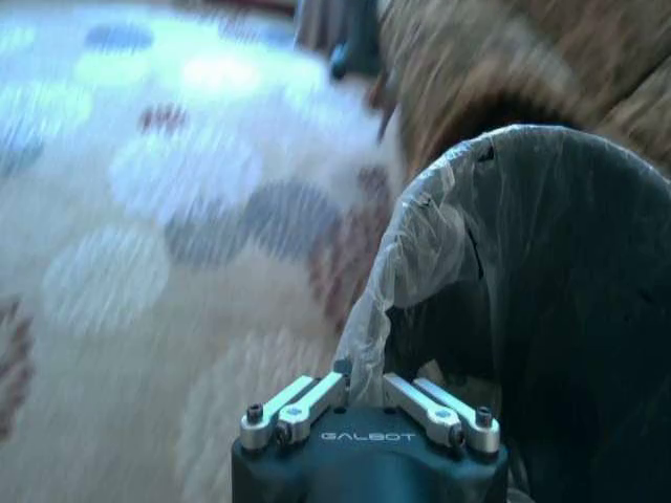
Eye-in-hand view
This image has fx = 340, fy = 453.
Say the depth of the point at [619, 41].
It's 102.4 centimetres away.

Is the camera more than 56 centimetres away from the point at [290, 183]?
yes

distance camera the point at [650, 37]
It's about 102.1 centimetres away.

